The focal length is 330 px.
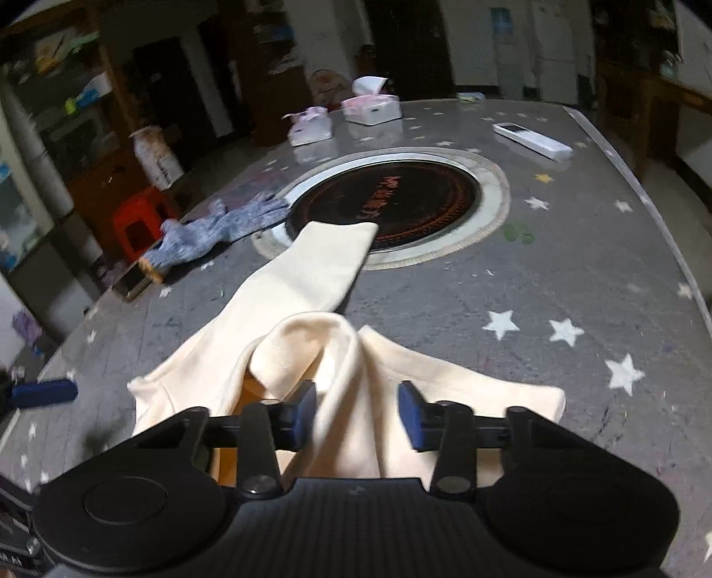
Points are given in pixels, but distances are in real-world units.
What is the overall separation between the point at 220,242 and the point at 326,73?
13.123 ft

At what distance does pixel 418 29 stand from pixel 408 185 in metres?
4.56

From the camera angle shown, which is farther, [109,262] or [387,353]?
[109,262]

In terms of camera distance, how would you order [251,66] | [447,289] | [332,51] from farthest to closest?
[332,51]
[251,66]
[447,289]

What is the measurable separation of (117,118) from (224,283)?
2.35m

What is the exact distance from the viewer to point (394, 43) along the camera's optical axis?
335.9 centimetres

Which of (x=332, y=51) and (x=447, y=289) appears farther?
(x=332, y=51)

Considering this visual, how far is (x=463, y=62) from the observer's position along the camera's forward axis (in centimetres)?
334.6

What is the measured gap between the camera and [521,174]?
35.6cm

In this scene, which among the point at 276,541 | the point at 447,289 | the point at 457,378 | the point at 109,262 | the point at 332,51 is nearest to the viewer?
the point at 276,541

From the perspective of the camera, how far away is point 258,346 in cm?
16.6

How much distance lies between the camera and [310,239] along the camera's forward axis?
0.32m

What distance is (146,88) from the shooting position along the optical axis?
9.830 ft

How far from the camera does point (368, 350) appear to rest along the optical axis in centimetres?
16.5

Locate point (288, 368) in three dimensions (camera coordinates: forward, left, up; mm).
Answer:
(166, 35, -31)

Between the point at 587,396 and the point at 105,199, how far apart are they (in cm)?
228.9

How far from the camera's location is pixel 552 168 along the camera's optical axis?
0.35 metres

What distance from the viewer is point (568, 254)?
237 mm

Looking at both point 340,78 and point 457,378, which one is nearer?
point 457,378

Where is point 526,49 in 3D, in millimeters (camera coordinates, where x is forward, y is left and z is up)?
(2774, -2150, 3252)

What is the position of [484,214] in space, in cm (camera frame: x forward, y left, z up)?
(30.4, -12.9, 9.3)

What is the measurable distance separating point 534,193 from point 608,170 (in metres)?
0.17

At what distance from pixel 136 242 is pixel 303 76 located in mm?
3090
